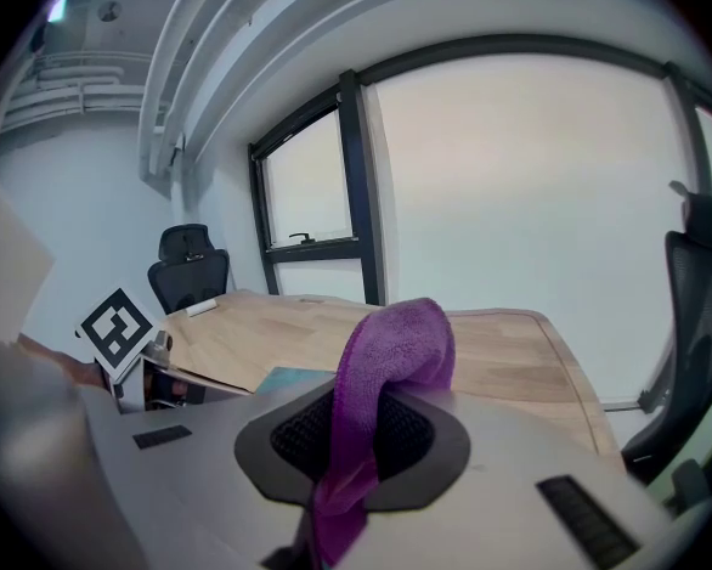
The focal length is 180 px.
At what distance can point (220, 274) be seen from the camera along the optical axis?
3.406 feet

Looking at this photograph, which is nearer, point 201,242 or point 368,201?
point 368,201

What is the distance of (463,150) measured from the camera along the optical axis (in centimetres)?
56.6

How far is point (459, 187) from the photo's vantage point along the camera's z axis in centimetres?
62.0

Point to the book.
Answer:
(293, 381)

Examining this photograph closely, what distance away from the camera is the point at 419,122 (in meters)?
0.61

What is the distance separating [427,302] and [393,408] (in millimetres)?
63

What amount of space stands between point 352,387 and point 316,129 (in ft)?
4.00

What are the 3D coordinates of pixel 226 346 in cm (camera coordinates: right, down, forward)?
(-31.5, 14.9, 38.4)

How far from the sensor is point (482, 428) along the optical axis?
0.151 ft

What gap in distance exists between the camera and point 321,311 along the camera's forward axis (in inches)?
21.15

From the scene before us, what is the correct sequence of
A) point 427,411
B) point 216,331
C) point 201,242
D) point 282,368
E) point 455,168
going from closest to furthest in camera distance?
point 427,411, point 282,368, point 216,331, point 455,168, point 201,242

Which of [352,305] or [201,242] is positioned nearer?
[352,305]

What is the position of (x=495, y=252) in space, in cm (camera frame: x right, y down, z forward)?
(54.3, -13.0, 61.3)

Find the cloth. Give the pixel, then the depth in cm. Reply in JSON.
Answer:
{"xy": [394, 346], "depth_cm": 8.7}

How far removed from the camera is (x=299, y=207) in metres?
1.08

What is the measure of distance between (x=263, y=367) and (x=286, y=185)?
116.1 centimetres

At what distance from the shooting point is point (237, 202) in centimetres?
110.3

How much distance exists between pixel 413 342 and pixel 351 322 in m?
0.36
